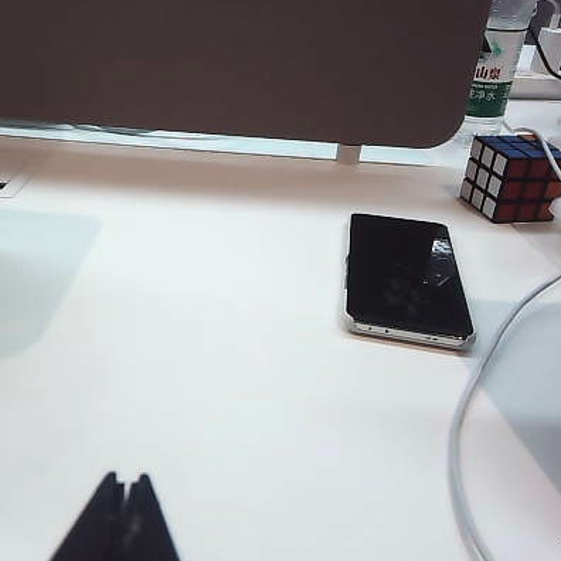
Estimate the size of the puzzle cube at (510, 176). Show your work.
Actual size ≈ 7.4 cm
Endpoints: (509, 135), (512, 222)
Size in the image = √((512 − 509)² + (222 − 135)²) = 87 px
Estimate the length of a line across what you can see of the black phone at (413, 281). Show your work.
Actual size ≈ 7.8 cm
Endpoints: (346, 276), (461, 286)
Size in the image = √((461 − 346)² + (286 − 276)²) = 115 px
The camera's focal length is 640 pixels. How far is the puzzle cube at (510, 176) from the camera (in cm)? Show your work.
Distance = focal length × actual size / size in the image = 640 × 7.4 / 87 = 54.4 cm
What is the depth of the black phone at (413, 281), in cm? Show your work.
Distance = focal length × actual size / size in the image = 640 × 7.8 / 115 = 43.4 cm
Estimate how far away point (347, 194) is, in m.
0.599
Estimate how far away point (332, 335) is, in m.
0.406
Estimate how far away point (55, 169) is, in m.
0.626
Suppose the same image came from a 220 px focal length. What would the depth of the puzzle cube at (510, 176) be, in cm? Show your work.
Distance = focal length × actual size / size in the image = 220 × 7.4 / 87 = 18.7 cm
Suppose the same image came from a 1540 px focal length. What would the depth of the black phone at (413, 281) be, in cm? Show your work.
Distance = focal length × actual size / size in the image = 1540 × 7.8 / 115 = 104.5 cm
